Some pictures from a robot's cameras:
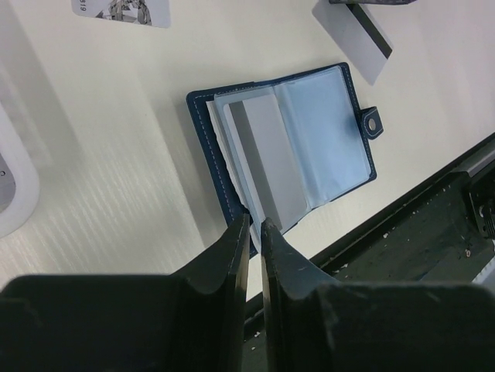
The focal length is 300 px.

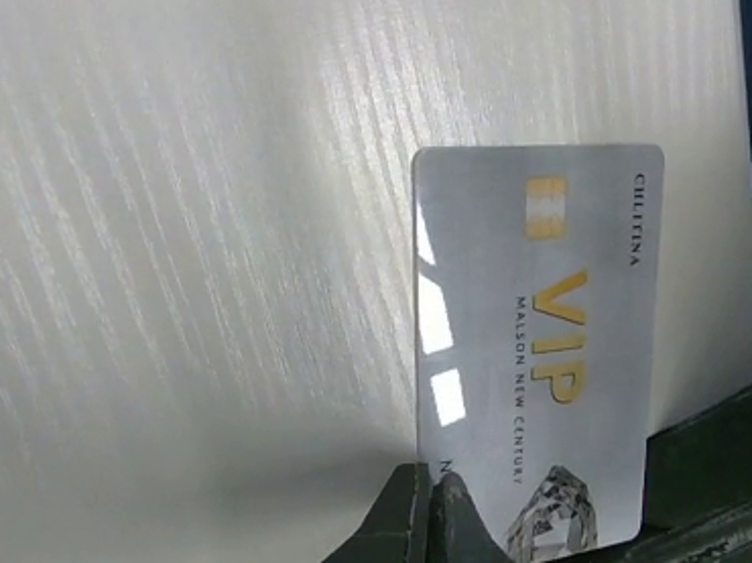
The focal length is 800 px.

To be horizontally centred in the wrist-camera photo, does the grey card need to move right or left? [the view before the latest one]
Right.
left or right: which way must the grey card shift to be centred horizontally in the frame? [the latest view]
Left.
